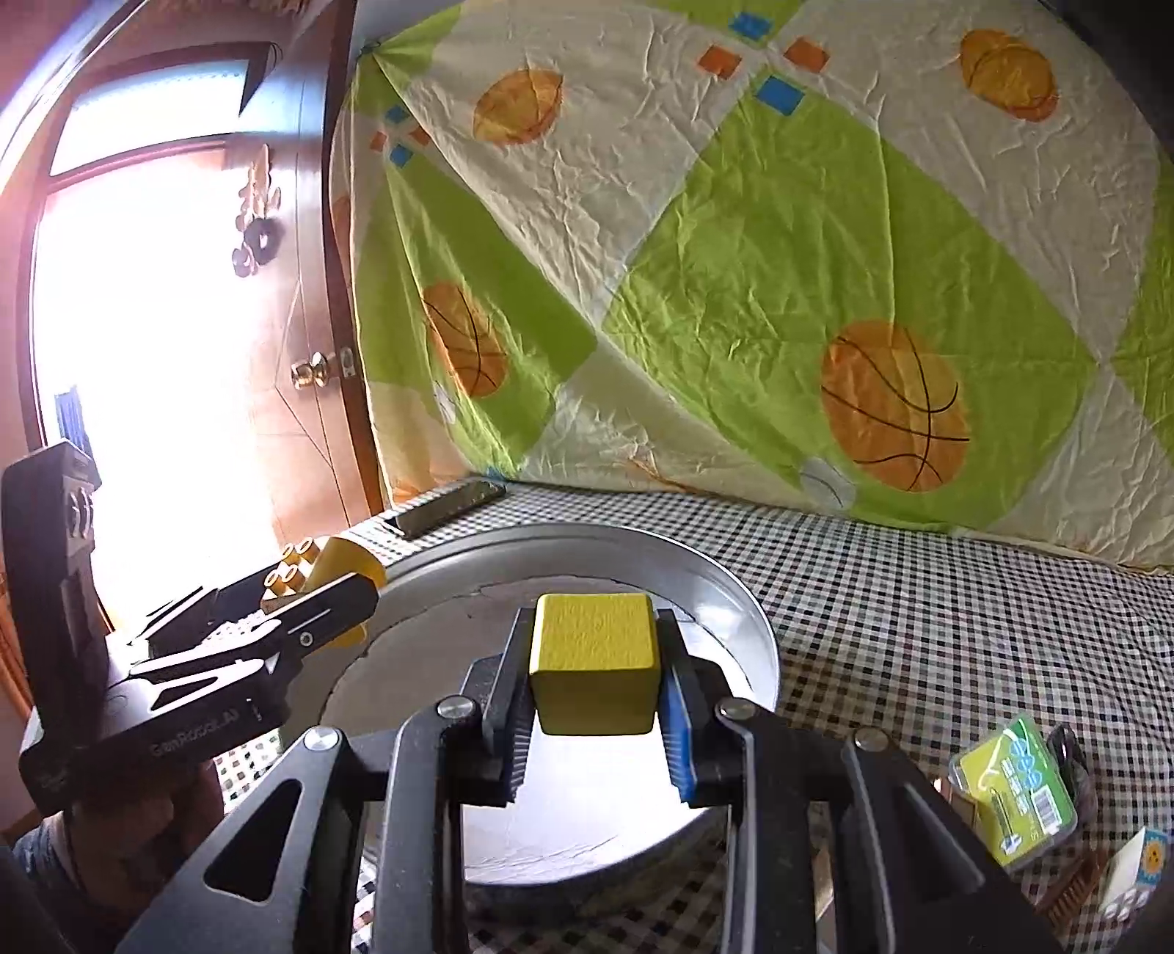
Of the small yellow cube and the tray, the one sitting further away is the tray.
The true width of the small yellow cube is 28mm.
